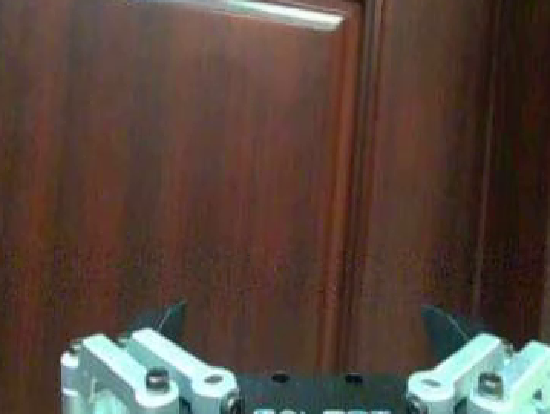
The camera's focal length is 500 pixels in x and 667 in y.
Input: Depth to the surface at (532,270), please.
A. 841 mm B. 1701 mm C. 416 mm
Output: C. 416 mm
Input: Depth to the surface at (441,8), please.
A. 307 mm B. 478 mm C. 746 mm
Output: B. 478 mm
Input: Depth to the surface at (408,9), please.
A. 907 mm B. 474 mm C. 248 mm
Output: B. 474 mm
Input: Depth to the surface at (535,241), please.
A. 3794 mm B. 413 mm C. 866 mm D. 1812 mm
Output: B. 413 mm
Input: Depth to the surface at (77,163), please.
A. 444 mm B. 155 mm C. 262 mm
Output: A. 444 mm
